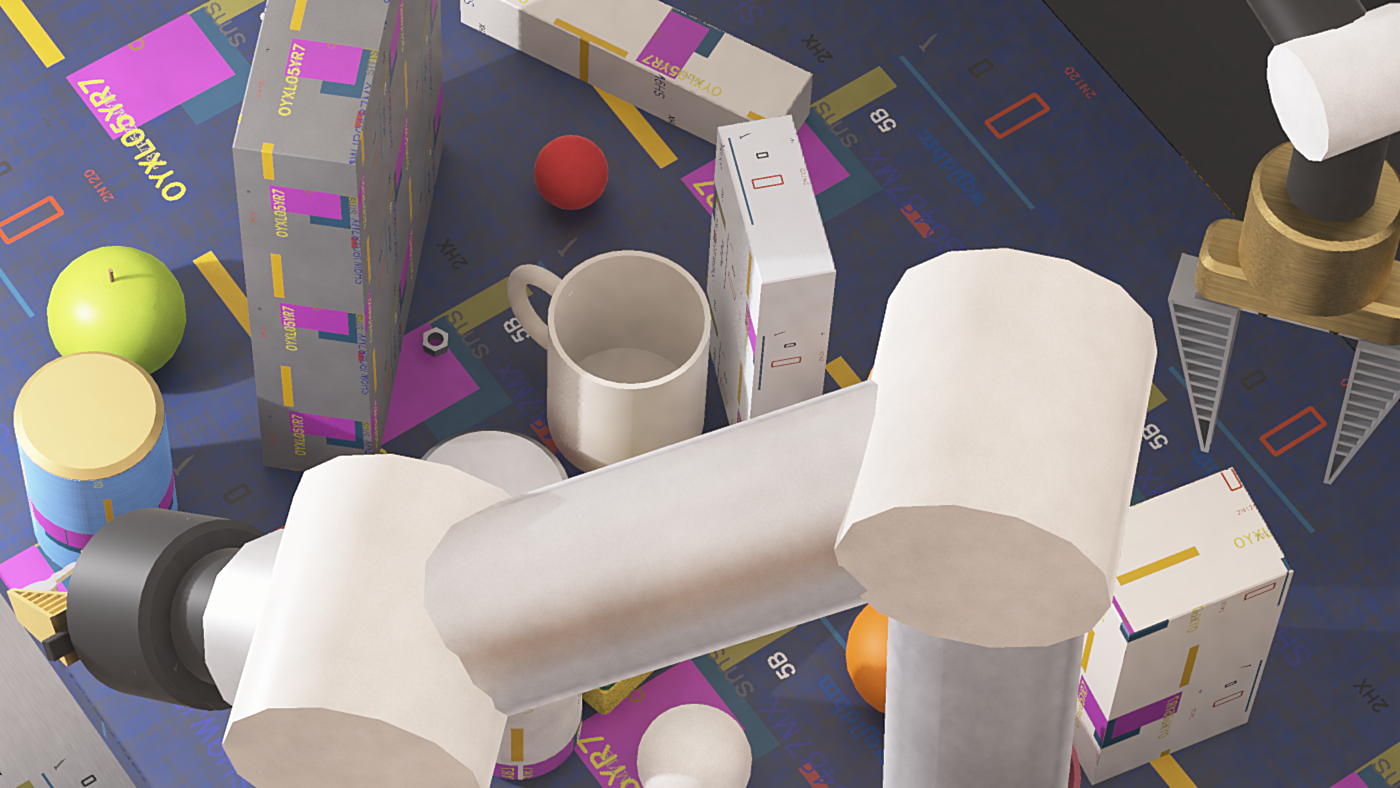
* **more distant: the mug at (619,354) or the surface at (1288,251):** The mug at (619,354)
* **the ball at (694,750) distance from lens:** 2.20 m
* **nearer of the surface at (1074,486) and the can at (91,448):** The surface at (1074,486)
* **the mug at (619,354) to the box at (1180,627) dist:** 0.38 m
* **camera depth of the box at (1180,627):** 2.14 m
